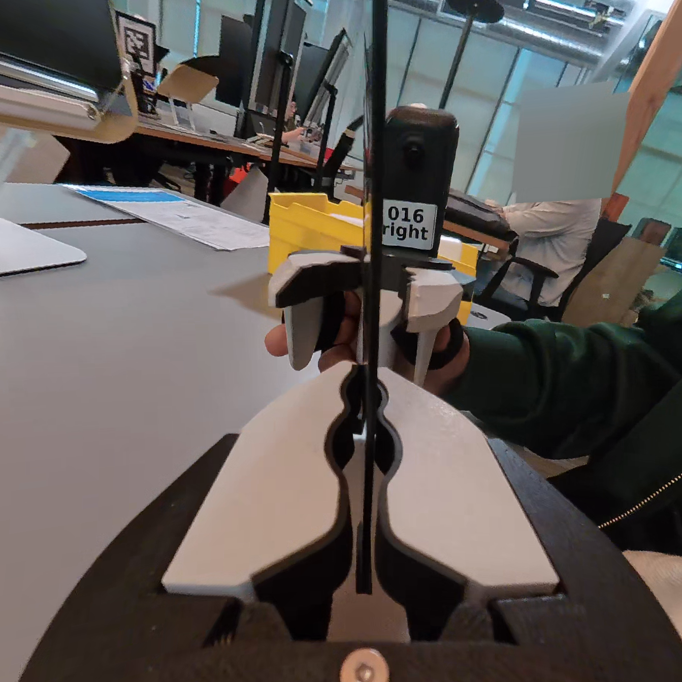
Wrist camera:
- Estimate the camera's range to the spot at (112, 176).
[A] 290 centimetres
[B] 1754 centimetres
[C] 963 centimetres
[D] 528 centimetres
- [A]
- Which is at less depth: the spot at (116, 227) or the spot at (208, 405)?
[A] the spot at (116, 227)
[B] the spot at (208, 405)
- [B]
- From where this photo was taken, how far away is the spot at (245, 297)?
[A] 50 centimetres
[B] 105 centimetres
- [A]
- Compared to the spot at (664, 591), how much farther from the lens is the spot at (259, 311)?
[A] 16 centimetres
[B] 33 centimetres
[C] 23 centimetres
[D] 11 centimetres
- [C]
